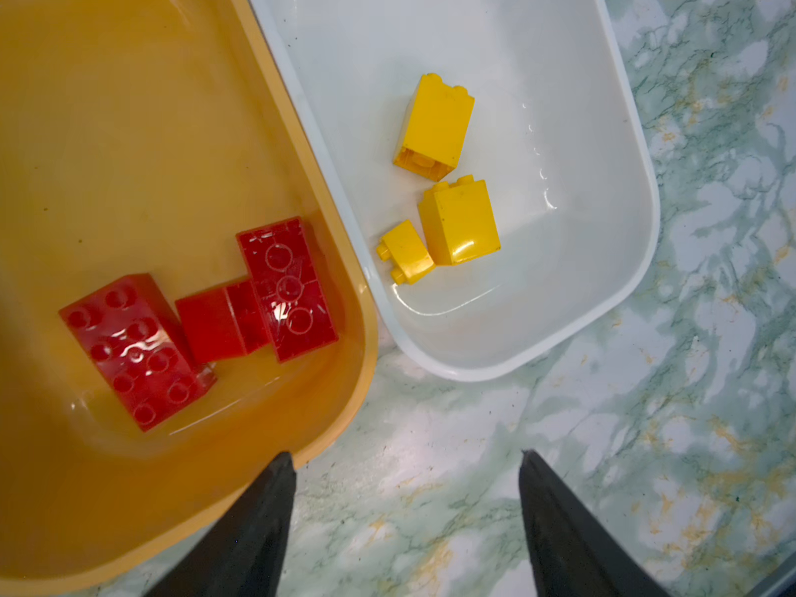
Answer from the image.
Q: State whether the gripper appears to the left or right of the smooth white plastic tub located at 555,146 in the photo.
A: left
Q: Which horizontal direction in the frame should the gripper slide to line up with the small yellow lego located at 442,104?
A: right
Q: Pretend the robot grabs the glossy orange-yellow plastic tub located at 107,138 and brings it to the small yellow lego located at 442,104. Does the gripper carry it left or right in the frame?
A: right
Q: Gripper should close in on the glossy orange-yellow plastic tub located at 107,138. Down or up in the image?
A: up
